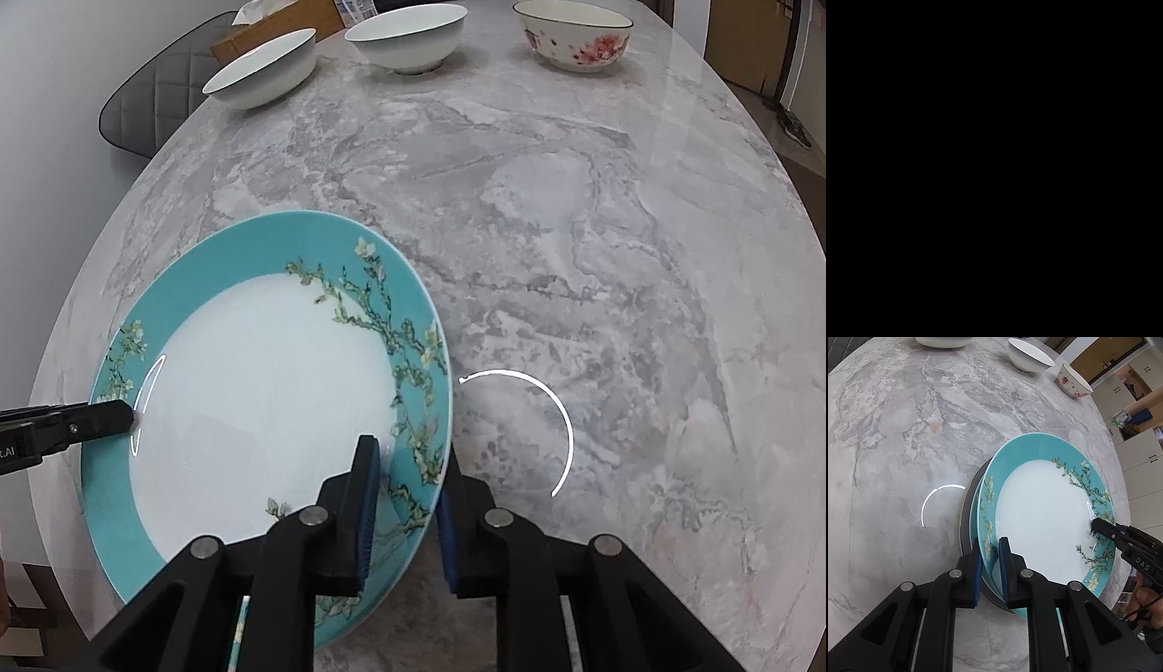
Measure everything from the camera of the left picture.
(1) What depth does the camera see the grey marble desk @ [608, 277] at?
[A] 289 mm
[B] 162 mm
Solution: B
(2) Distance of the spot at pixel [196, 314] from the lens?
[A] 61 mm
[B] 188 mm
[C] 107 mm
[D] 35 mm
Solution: B
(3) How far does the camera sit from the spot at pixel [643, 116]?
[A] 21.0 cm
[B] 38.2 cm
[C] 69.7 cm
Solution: A
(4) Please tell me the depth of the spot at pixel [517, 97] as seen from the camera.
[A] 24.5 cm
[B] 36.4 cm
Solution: A
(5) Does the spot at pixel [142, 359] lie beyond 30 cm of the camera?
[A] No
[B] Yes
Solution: A
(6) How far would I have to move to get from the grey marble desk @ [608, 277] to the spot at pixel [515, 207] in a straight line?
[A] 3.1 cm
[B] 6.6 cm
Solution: B
